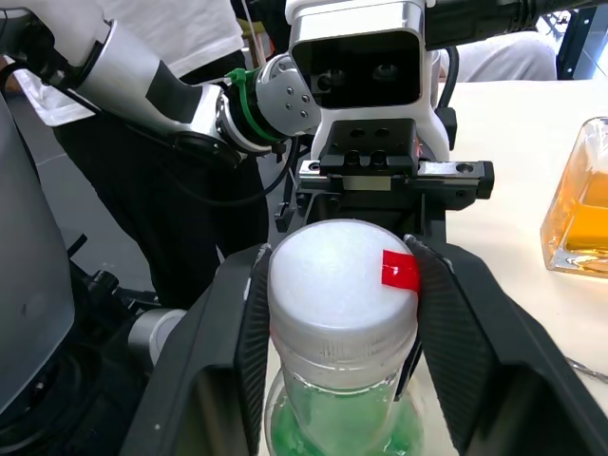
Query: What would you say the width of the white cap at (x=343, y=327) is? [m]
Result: ~0.033 m
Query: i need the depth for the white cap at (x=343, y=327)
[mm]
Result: ~77 mm
